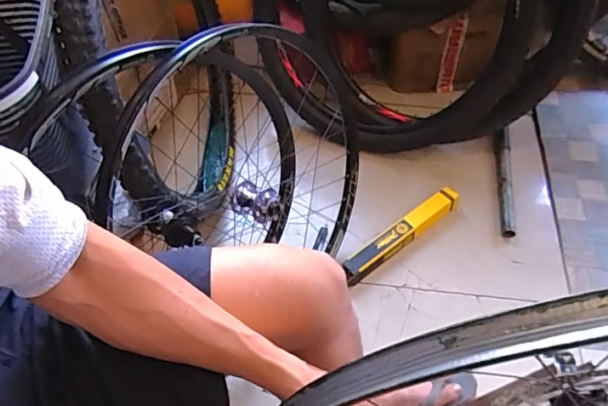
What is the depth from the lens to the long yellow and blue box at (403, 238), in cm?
116.5
